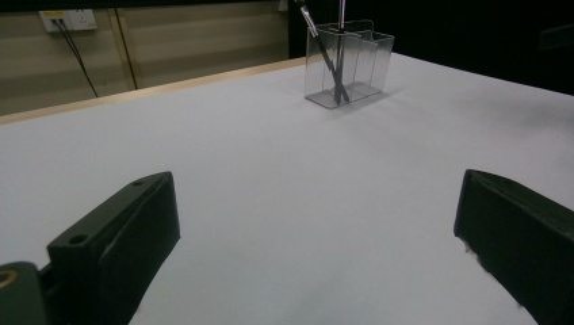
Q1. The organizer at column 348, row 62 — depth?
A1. 0.391 m, roughly.

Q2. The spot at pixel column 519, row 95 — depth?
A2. 0.483 m, roughly.

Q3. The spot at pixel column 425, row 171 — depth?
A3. 0.300 m, roughly.

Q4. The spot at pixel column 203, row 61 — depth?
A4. 1.565 m, roughly.

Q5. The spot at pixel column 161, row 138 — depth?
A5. 0.334 m, roughly.

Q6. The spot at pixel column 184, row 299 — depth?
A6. 0.178 m, roughly.

